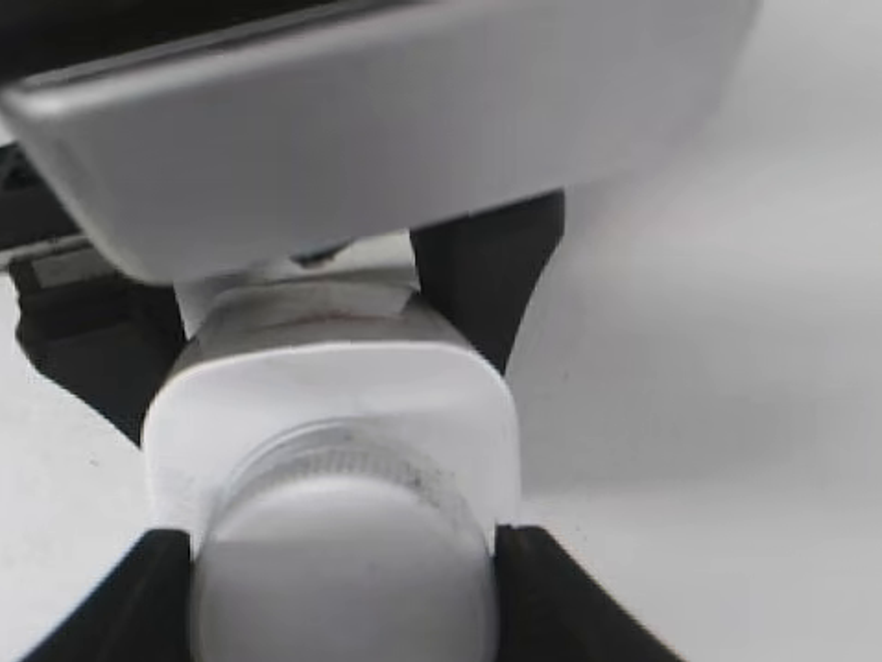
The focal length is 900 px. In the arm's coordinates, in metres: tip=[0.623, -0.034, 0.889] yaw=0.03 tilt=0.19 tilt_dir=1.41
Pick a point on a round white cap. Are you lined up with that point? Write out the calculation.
Round white cap: pixel (342, 618)
Where the gripper would land: (346, 598)
Offset right in the picture ≈ -0.001 m
Offset up in the picture ≈ 0.004 m
Picture right, in the arm's axes = (cos(yaw), sin(yaw)) = (cos(0.03), sin(0.03)) = (1.000, 0.030)
Picture up, in the arm's axes = (-sin(yaw), cos(yaw)) = (-0.030, 1.000)
Move = offset right × picture right + offset up × picture up = -0.001 × (1.000, 0.030) + 0.004 × (-0.030, 1.000) = (-0.001, 0.004) m
Goal = tip + move = (0.623, -0.034) + (-0.001, 0.004) = (0.622, -0.030) m
Distance to move = √((-0.001)² + 0.004²) = 0.004 m
Lined up (within 0.02 m)? 0.004 < 0.02, so yes
